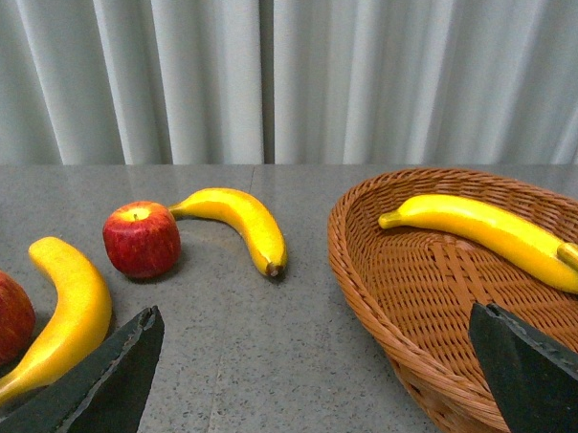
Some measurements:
does the brown wicker basket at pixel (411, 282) fall within 500 mm of gripper tips
A. Yes
B. No
A.
Checking alignment with the stored banana at pixel (515, 238): does the arm go left or right?
A. right
B. left
A.
how far till the fingertips are even with the stored banana at pixel (515, 238)
A. 111 mm
B. 458 mm
C. 225 mm
D. 932 mm
C.
